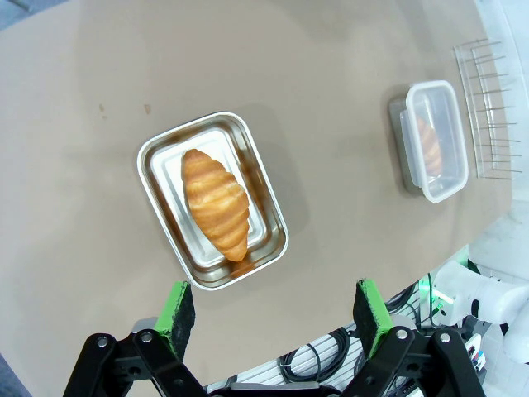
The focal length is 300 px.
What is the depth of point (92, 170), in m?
0.318
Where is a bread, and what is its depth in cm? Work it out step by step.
Pixel: (217, 200)
Edges: (183, 158), (246, 242)
Size in pixels = √((246 − 183)² + (242 − 158)²) = 105 px
True size ≈ 12.6 cm
Distance = focal length × true size ÷ size in pixels = 300 × 12.6 ÷ 105 = 36.0 cm
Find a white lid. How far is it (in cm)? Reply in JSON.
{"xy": [431, 119], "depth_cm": 47.4}
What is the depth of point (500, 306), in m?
0.541
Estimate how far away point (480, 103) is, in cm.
54.0
